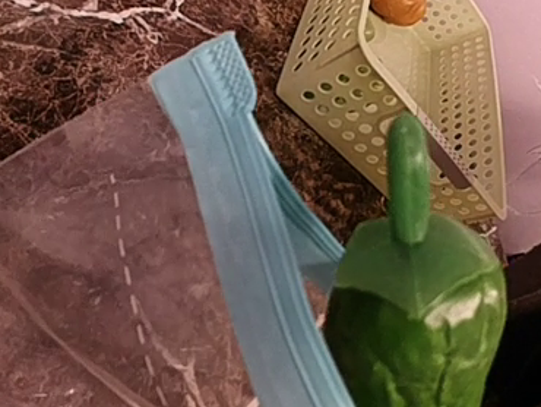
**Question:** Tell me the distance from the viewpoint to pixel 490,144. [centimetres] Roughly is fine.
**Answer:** 43 centimetres, roughly.

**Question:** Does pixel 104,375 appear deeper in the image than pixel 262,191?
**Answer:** Yes

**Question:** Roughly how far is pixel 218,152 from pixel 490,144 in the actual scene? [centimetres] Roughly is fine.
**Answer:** Approximately 42 centimetres.

